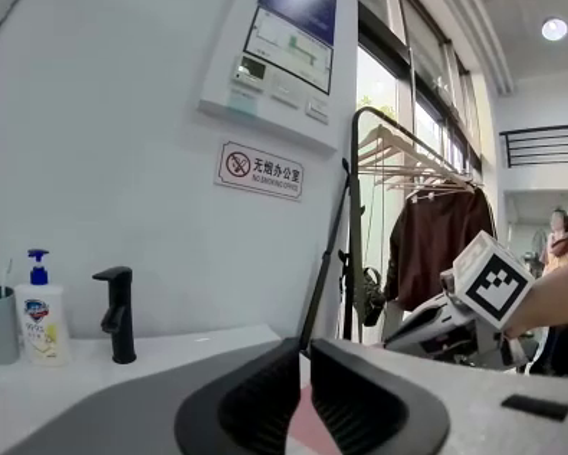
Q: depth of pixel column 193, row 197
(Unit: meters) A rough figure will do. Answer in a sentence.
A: Relative to the camera, pixel column 193, row 197 sits at a depth of 0.50 meters.
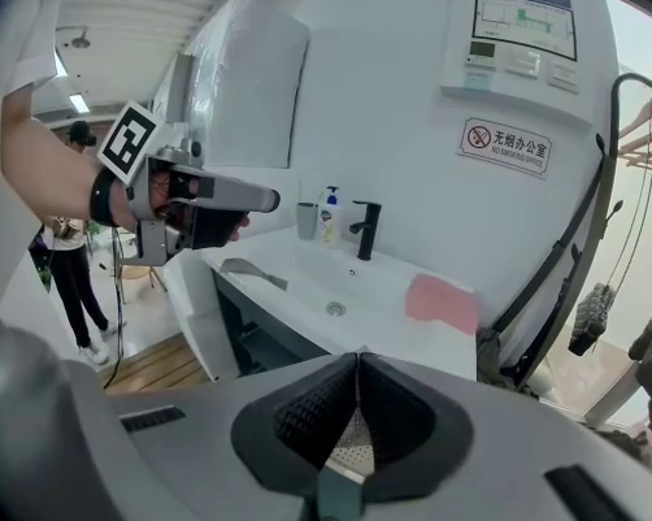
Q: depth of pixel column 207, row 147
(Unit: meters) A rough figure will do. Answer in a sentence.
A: Relative to the camera, pixel column 207, row 147 sits at a depth of 0.58 meters.
